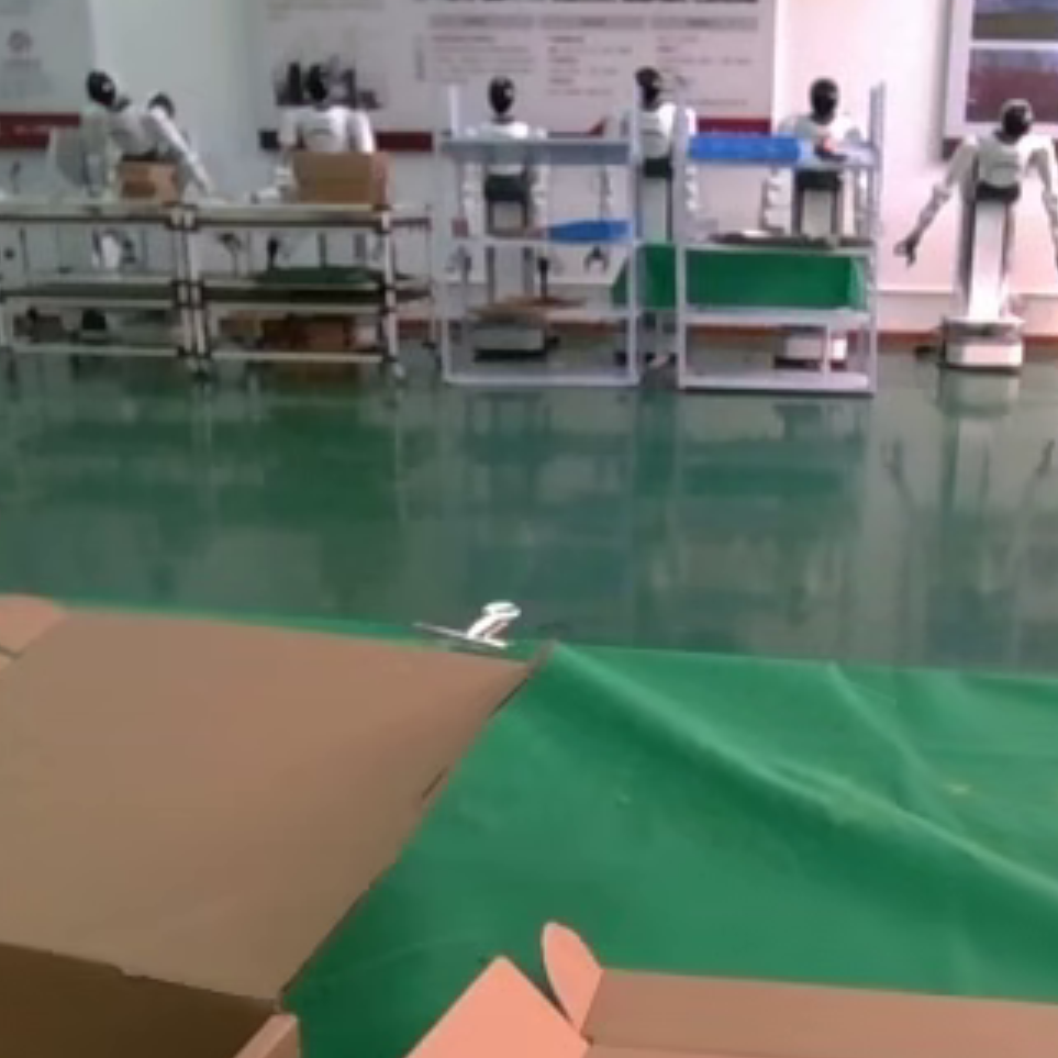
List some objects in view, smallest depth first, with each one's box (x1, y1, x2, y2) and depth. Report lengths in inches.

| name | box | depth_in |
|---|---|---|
| white humanoid robot | [761, 79, 870, 366] | 195.0 |
| white humanoid robot | [630, 66, 699, 244] | 199.8 |
| white metal rack | [672, 86, 887, 396] | 205.4 |
| open brown cardboard box | [293, 152, 392, 208] | 206.5 |
| white humanoid robot | [461, 76, 550, 359] | 208.7 |
| white metal rack | [175, 201, 432, 379] | 209.8 |

